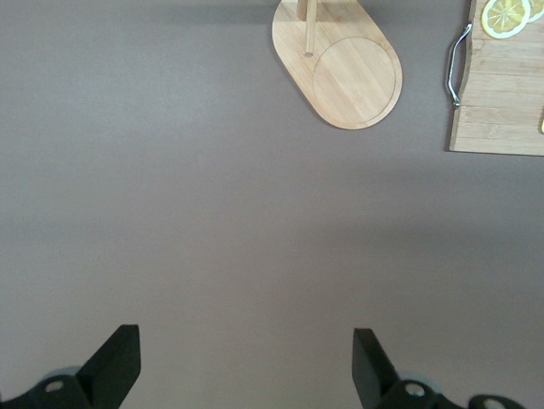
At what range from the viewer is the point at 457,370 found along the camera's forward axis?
0.627 m

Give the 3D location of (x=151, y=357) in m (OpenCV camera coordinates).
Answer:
(-0.213, 0.270, 0.631)

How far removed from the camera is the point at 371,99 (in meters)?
0.531

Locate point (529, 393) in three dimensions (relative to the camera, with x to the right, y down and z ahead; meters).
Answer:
(0.456, 0.334, 0.635)

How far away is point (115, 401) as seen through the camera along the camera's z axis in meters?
0.126

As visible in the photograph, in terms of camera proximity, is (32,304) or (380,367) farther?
(32,304)

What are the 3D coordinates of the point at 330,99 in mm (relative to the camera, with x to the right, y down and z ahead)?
(85, -152, 532)

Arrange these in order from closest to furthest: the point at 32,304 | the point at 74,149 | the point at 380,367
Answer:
the point at 380,367 → the point at 74,149 → the point at 32,304

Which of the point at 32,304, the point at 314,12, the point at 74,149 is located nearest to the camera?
the point at 314,12

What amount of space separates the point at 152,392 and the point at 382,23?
0.716 meters

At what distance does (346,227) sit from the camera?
0.579 m

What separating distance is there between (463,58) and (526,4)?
94 mm

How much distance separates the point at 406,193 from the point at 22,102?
0.604 meters

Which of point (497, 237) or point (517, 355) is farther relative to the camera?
point (517, 355)

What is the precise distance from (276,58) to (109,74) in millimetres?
249

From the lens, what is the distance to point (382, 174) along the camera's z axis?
0.561m

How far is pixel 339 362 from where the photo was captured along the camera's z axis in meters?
0.628

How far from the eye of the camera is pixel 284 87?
1.764 feet

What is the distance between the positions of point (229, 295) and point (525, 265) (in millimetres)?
488

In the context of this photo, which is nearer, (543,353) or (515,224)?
(515,224)

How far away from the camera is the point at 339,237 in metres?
0.583

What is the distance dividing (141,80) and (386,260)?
0.471 meters

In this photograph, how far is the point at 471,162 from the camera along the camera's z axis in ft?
1.822
